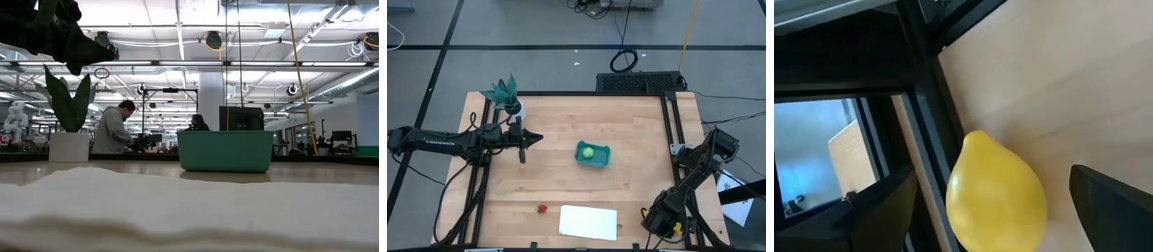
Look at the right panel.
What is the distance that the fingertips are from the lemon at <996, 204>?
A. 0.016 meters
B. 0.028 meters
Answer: A
